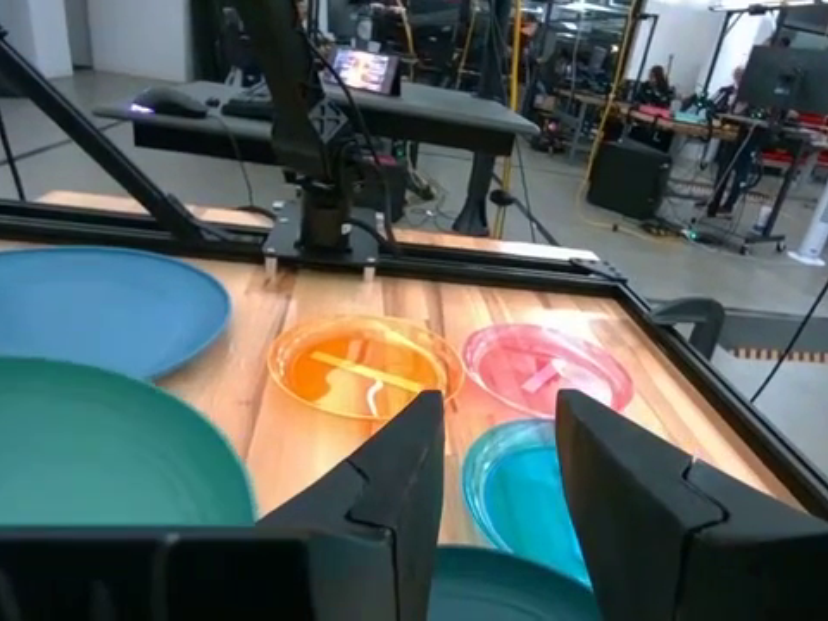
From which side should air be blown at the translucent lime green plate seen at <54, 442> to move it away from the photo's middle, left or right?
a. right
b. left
a.
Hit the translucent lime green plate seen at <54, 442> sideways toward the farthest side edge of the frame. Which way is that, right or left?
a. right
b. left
a.
